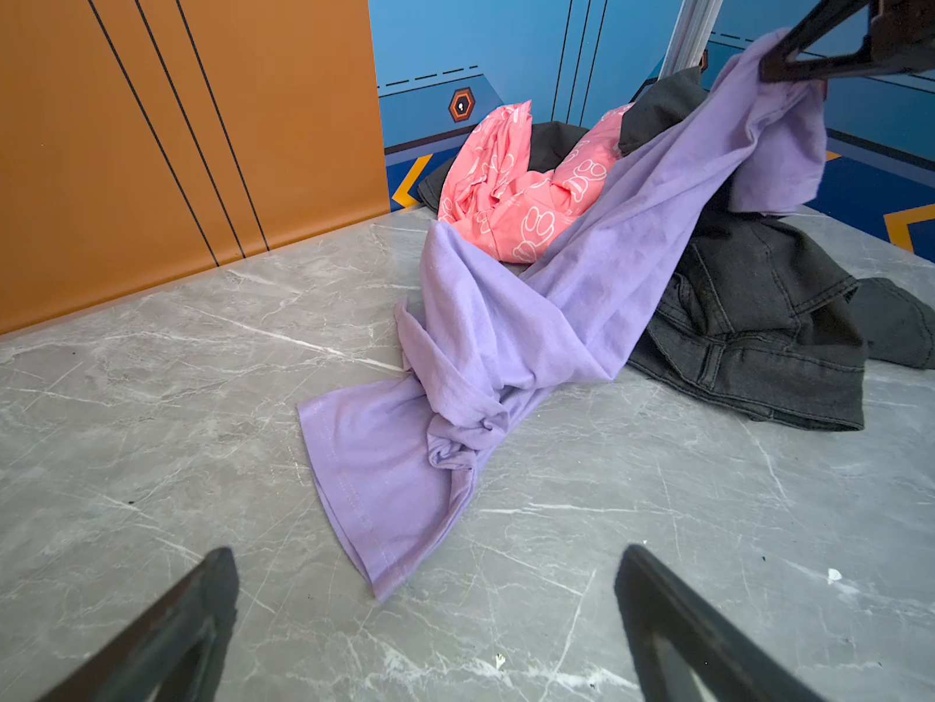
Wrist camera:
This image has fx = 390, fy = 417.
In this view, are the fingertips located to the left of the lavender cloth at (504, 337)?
Yes
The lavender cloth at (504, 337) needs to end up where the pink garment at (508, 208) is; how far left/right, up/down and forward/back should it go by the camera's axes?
Right 3.3 cm, then up 15.1 cm, then forward 15.3 cm
